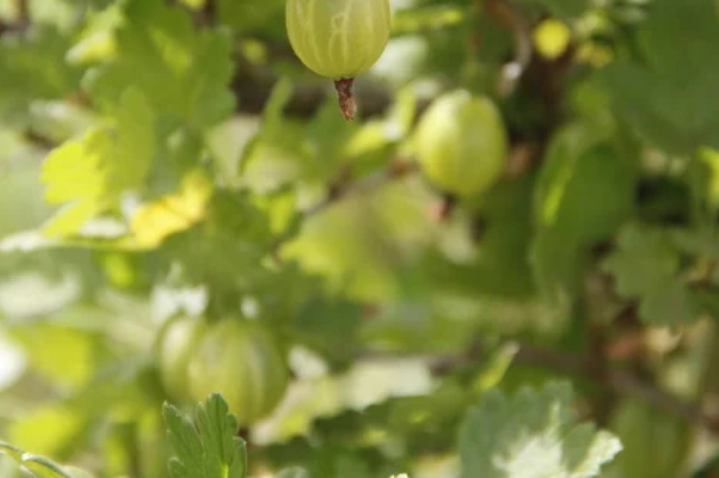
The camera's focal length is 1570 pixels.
**The serrated leaf at pixel (100, 166), length end to end?
A: 55mm B: 98mm C: 31mm**
C

**Which one is closer to the lens, the twig at pixel (603, 380) or the serrated leaf at pixel (100, 166), in this image?
A: the twig B: the serrated leaf**
B

**Which lies at the greater depth: the gooseberry at pixel (339, 22) or the green leaf at pixel (578, 202)?
A: the green leaf B: the gooseberry**
A

